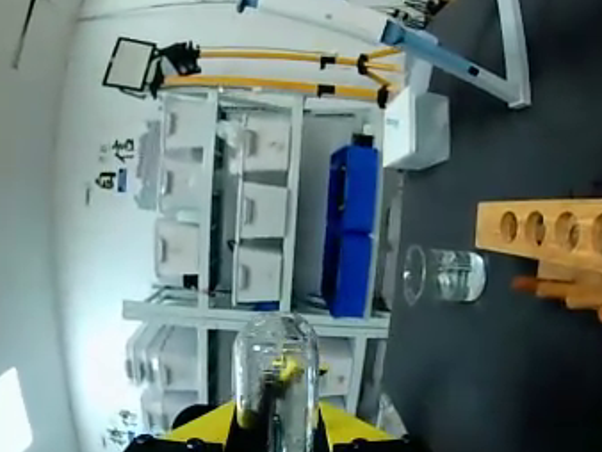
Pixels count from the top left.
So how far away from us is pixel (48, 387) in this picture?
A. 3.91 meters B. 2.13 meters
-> B. 2.13 meters
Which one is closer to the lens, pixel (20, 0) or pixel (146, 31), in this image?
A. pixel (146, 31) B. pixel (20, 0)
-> B. pixel (20, 0)
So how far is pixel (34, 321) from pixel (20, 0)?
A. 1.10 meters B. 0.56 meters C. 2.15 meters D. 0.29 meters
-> C. 2.15 meters
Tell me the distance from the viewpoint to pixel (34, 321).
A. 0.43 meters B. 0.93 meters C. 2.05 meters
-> C. 2.05 meters
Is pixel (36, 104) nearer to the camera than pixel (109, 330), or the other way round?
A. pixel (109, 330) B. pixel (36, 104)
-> B. pixel (36, 104)
